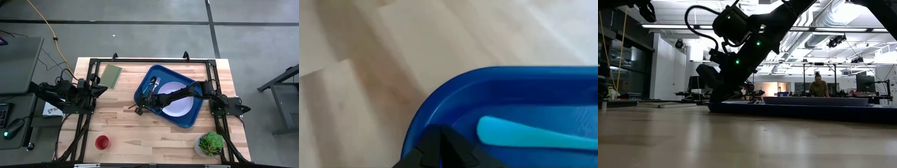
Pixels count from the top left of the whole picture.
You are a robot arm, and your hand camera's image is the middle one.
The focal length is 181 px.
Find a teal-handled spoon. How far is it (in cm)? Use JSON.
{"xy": [526, 137], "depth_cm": 11.7}
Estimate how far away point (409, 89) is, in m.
0.136
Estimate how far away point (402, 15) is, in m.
0.169
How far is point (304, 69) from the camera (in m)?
0.143
